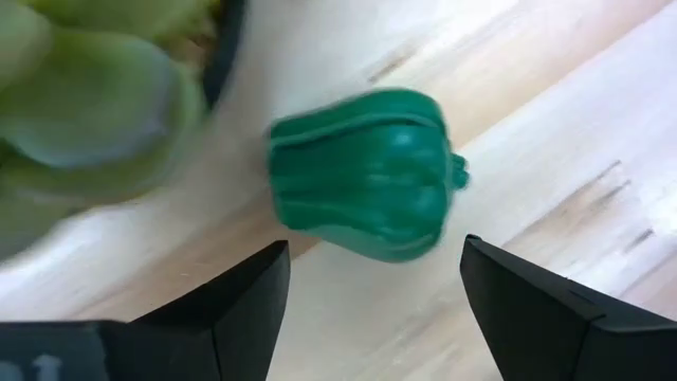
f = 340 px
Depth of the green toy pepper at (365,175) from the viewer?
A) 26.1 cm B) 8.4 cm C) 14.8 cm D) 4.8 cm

B) 8.4 cm

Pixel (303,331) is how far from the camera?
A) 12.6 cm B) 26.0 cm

A) 12.6 cm

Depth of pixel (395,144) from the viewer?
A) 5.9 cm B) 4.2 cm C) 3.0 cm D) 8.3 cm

D) 8.3 cm

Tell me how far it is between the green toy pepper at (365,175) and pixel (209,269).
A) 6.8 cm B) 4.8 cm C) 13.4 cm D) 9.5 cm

A) 6.8 cm

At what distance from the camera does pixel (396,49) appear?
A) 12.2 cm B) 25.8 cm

A) 12.2 cm

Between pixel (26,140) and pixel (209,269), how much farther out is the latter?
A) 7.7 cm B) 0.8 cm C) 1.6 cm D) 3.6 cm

A) 7.7 cm

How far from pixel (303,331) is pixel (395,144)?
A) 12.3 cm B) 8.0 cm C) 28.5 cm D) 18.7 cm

B) 8.0 cm

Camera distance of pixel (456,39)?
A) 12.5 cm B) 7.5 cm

A) 12.5 cm

